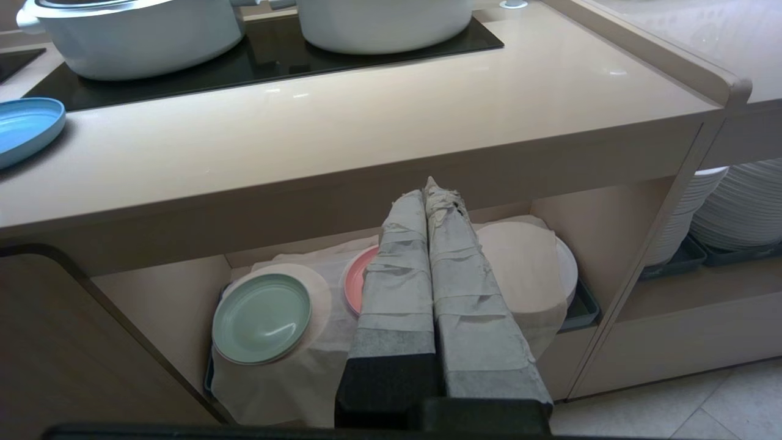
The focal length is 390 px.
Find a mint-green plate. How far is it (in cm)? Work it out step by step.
Location: (261, 315)
Endpoints: (214, 319), (309, 319)
Span in the image = 309 - 214 = 95 px
Actual span ≈ 18.5 cm
Distance = focal length · actual span / span in the image = 390 · 18.5 / 95 = 75.9 cm
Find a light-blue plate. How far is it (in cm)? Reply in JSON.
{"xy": [33, 115], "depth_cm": 55.3}
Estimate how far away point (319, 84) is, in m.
0.58
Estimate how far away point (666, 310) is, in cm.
80.1
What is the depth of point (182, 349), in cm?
66.1
